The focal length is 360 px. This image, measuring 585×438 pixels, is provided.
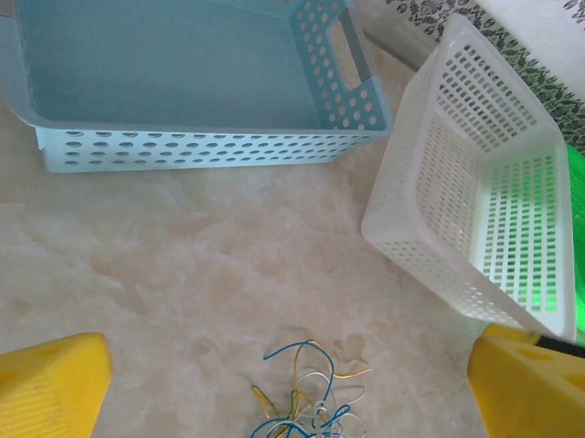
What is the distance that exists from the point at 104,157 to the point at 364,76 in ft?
0.820

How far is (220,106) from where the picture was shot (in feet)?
1.121

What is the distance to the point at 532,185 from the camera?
506 mm

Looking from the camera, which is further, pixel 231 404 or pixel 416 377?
pixel 416 377

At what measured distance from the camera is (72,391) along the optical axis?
80 millimetres

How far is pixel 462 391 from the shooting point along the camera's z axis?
0.409 meters

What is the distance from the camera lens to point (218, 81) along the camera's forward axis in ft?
1.146

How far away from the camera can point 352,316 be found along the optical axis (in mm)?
357

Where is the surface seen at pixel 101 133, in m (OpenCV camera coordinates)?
(-0.108, -0.052, 0.209)

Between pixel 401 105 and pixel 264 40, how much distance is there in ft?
0.648

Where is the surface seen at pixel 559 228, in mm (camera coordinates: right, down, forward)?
(347, 8, 451)

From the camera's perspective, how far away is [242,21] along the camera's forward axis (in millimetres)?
389

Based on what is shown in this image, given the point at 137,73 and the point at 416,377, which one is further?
the point at 416,377

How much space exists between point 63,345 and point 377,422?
330 millimetres

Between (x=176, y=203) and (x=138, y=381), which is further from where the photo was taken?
(x=176, y=203)

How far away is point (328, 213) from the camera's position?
1.246ft

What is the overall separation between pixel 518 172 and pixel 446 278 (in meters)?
0.286

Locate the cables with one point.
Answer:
(324, 407)
